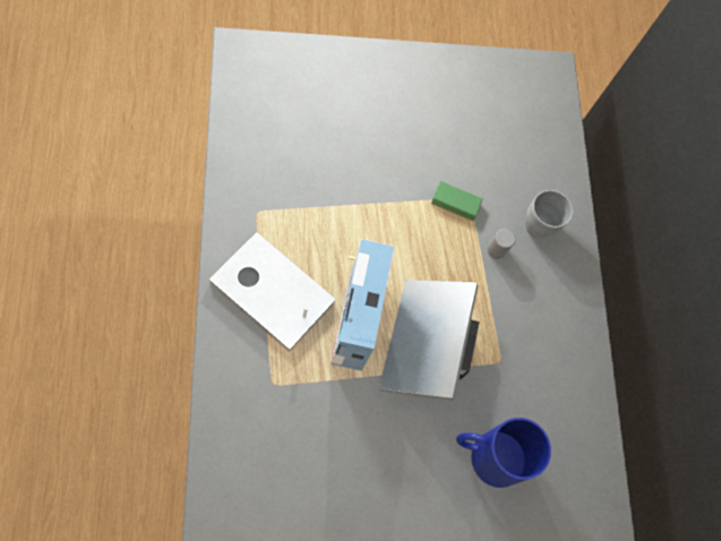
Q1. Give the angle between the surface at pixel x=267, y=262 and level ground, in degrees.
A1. 0

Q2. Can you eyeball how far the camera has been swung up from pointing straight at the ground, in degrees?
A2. 22

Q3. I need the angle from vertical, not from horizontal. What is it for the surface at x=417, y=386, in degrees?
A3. 57

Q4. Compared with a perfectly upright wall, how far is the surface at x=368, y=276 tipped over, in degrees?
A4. 90

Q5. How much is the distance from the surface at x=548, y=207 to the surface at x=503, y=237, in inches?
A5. 4

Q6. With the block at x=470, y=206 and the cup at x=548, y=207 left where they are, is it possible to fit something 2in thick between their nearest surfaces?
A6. Yes.

